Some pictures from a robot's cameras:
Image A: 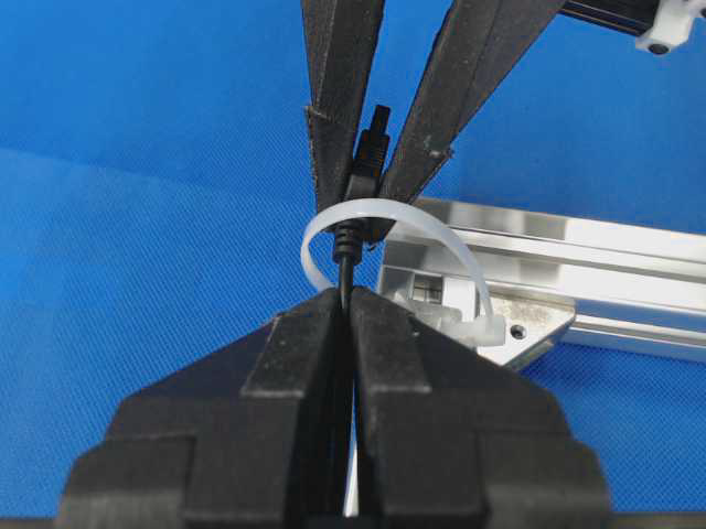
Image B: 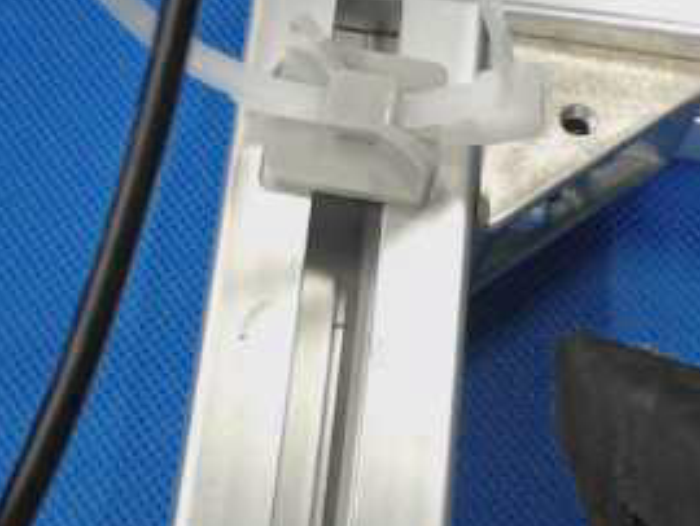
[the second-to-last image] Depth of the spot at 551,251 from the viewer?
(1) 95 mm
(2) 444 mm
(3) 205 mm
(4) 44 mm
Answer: 3
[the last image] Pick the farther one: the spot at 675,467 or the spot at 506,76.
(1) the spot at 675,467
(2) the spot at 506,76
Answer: 2
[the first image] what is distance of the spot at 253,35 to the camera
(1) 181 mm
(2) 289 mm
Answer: 2
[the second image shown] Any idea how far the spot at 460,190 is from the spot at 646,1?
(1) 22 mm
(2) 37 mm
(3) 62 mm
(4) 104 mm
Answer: 2
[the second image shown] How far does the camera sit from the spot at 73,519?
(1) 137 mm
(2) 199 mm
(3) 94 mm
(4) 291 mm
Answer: 2
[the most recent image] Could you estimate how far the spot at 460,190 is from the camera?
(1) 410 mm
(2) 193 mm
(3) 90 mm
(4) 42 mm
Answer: 2
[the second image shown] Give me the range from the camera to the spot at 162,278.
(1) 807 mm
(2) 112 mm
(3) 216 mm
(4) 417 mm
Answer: 3
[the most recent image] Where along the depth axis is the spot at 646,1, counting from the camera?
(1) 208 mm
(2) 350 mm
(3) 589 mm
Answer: 1
